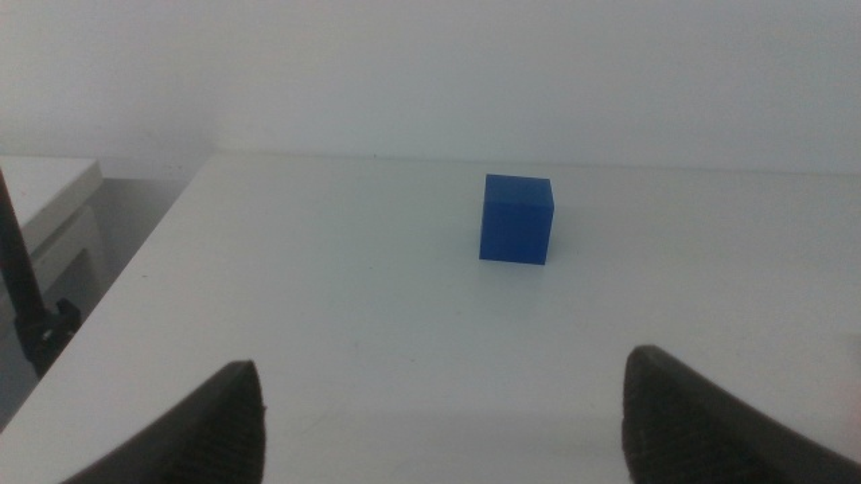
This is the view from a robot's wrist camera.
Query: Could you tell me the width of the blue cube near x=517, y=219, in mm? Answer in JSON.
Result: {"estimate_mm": 52}
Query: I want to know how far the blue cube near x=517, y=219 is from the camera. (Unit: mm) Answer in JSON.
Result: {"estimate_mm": 444}
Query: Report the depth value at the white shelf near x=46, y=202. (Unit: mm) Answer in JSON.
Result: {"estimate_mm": 538}
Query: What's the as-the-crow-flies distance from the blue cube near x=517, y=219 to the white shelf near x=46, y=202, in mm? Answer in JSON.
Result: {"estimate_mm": 413}
